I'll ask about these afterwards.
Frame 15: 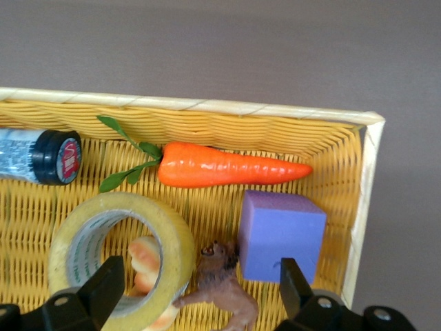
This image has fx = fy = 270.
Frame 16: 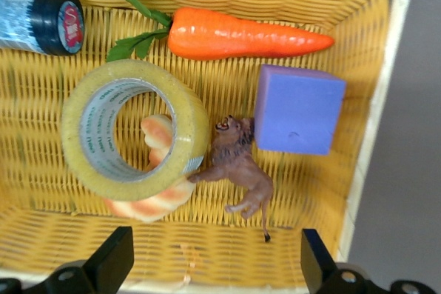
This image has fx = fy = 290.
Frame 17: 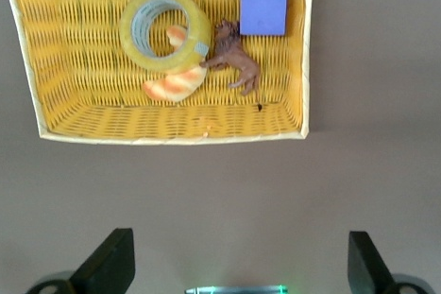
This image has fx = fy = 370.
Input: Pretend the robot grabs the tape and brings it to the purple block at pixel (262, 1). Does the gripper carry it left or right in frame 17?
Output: Right
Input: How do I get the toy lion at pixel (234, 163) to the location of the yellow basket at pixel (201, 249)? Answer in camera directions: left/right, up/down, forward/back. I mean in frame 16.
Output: 3.5 centimeters left, 9.6 centimeters down, 3.3 centimeters forward
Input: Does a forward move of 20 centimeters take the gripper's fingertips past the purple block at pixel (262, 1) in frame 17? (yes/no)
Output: No
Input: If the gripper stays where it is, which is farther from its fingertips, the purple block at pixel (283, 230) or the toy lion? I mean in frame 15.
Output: The toy lion
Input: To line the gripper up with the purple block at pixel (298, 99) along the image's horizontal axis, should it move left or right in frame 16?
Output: Right
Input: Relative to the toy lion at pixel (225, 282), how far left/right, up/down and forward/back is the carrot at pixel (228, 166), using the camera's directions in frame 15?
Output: 0.2 centimeters right, 11.0 centimeters up, 1.4 centimeters back
